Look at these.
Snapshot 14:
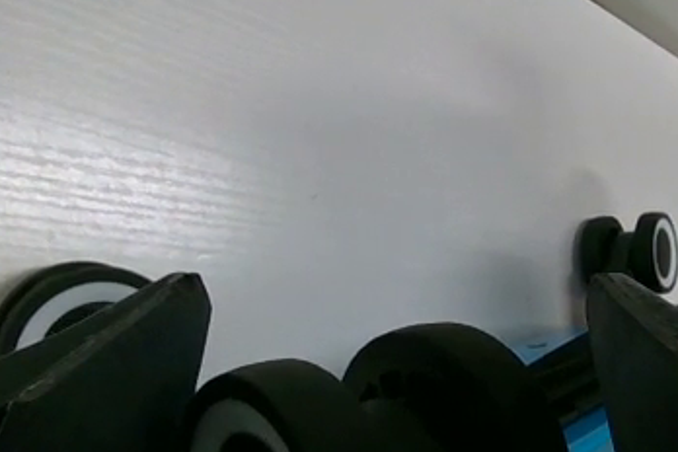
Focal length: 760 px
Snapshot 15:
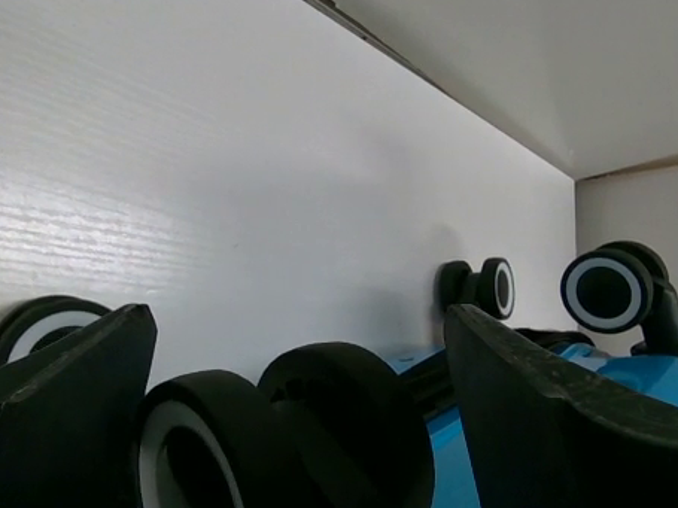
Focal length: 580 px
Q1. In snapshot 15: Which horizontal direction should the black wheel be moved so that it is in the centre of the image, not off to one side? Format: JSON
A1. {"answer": "right"}

